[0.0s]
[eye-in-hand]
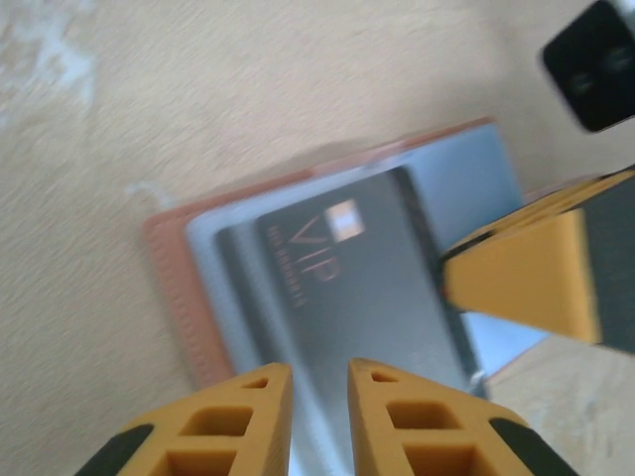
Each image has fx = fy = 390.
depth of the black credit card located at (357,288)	12.4 centimeters
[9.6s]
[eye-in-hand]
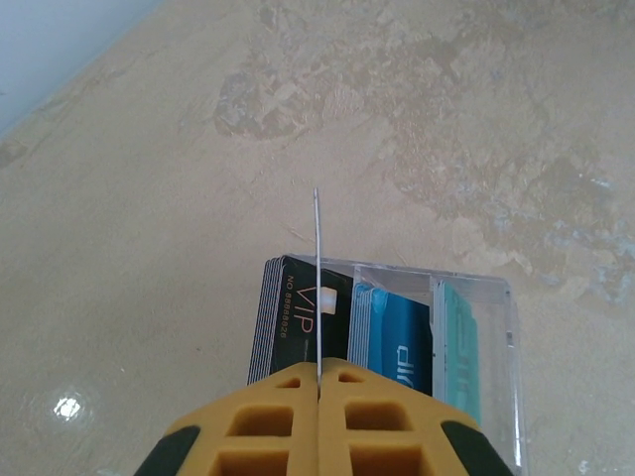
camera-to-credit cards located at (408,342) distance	16.1 centimeters
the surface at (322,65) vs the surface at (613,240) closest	the surface at (613,240)
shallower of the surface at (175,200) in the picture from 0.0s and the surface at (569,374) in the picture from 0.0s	the surface at (175,200) in the picture from 0.0s
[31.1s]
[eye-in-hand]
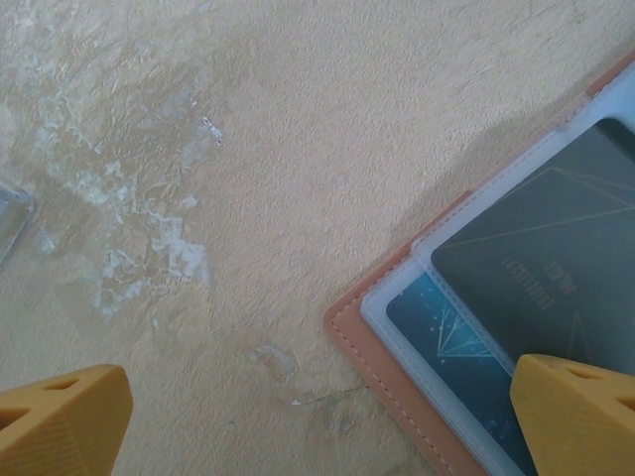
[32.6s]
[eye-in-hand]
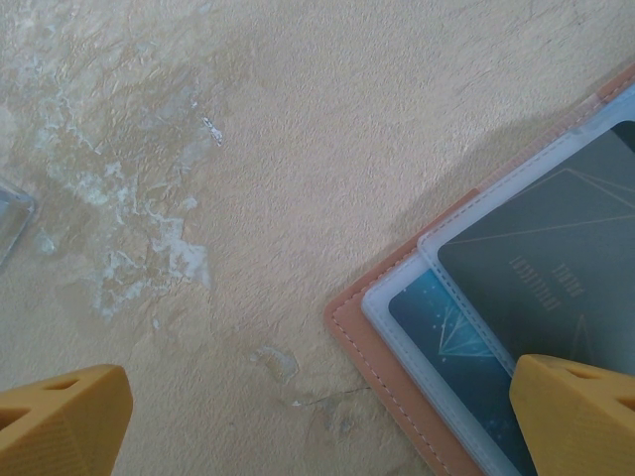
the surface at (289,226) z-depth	12.1 centimeters
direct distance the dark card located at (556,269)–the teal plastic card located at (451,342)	3.2 centimeters
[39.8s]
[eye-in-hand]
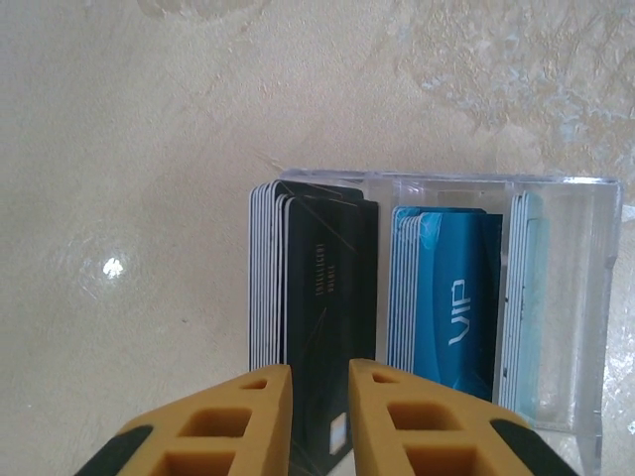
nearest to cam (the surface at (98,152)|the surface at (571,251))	the surface at (571,251)
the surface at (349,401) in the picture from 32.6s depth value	11.0 centimeters
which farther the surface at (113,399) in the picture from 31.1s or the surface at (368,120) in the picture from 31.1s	the surface at (368,120) in the picture from 31.1s
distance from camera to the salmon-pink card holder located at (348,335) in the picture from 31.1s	11.2 centimeters
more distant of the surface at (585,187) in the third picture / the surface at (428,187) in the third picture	the surface at (428,187) in the third picture
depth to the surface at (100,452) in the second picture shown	21.1 centimeters
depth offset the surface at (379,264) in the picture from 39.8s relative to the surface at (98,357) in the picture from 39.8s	-7.7 centimeters
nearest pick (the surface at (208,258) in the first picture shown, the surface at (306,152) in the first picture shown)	the surface at (208,258) in the first picture shown
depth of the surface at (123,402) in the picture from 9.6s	21.9 centimeters
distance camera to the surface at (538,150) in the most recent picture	15.8 centimeters
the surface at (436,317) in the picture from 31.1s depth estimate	9.9 centimeters
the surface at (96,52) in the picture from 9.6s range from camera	32.8 centimeters
